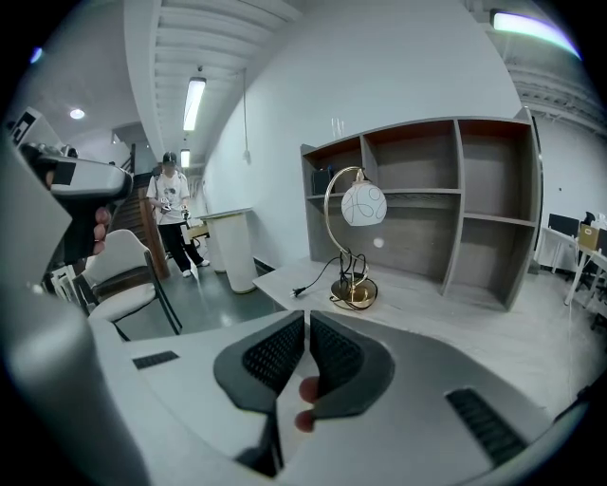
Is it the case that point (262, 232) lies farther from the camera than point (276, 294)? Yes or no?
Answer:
yes
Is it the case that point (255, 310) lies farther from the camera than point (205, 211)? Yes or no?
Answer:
no
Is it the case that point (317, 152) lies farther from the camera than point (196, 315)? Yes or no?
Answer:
no
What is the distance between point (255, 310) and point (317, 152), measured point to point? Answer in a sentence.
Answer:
I'd say 113.9 centimeters.
